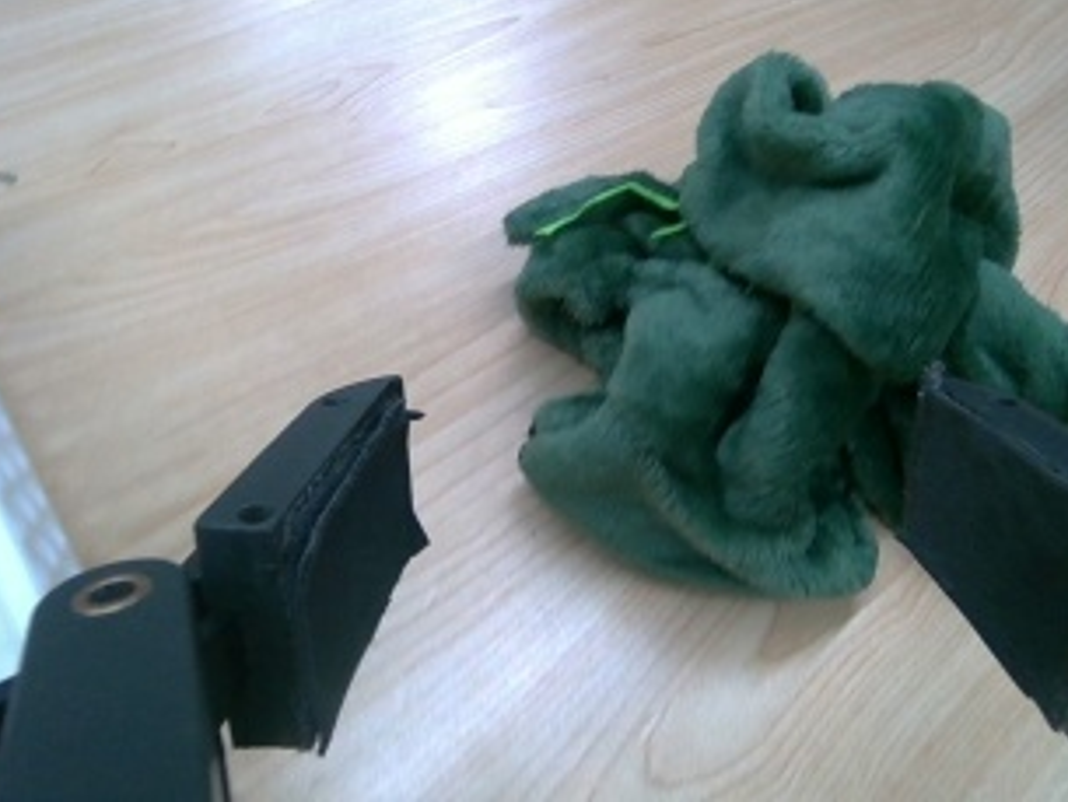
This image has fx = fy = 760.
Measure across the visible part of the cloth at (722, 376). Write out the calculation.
Actual span ≈ 14.7 cm
Endpoints: (539, 490), (1013, 197)
Span in the image = √((1013 - 539)² + (490 - 197)²) = 557 px
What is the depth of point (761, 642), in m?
0.198
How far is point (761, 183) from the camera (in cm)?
18.7
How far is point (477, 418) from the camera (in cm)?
23.2
